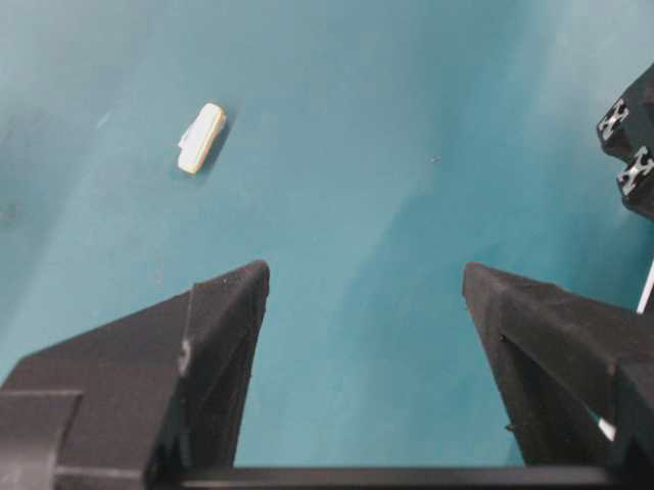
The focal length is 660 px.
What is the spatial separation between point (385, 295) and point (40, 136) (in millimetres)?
122

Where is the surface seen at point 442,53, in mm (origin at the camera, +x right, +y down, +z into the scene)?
(43, -71, 236)

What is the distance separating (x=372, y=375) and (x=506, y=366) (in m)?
0.087

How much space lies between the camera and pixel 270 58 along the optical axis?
0.736 ft

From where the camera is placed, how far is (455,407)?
221mm

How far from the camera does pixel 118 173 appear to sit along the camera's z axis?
21.1 cm

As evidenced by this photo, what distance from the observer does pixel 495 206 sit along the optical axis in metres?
0.232

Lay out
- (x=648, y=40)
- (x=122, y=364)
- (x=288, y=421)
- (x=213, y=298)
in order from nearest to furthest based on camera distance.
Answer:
(x=122, y=364)
(x=213, y=298)
(x=288, y=421)
(x=648, y=40)

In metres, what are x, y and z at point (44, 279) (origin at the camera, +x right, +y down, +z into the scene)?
(-0.085, 0.008, 0.204)

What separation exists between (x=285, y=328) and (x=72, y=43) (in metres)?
0.115

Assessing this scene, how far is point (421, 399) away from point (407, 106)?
0.100 m

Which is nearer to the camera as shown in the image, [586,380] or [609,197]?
[586,380]

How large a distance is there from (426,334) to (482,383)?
2.5 cm

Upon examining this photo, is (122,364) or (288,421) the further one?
(288,421)

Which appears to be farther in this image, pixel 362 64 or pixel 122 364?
pixel 362 64

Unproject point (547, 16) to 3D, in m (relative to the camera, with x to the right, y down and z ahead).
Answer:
(0.083, -0.088, 0.245)

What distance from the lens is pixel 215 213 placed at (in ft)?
0.705

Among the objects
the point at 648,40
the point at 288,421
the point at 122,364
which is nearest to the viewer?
the point at 122,364

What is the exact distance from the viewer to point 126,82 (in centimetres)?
21.5

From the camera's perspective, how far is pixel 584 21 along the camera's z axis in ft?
0.813

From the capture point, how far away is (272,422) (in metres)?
0.210

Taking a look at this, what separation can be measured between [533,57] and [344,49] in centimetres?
7.0

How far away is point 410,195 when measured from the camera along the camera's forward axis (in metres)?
0.227
